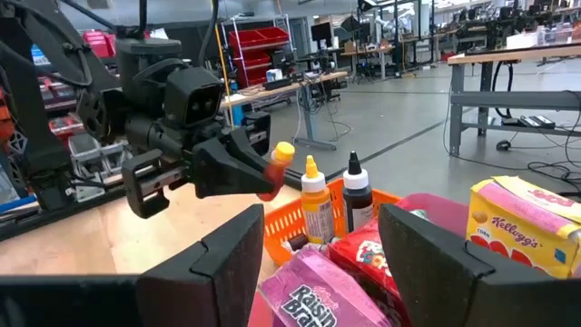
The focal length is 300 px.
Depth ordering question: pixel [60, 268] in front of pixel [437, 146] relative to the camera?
yes
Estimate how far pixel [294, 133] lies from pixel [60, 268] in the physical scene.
11 ft
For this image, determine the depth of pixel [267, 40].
17 ft
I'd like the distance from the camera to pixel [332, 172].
9 ft
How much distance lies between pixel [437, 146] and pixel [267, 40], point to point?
12 ft
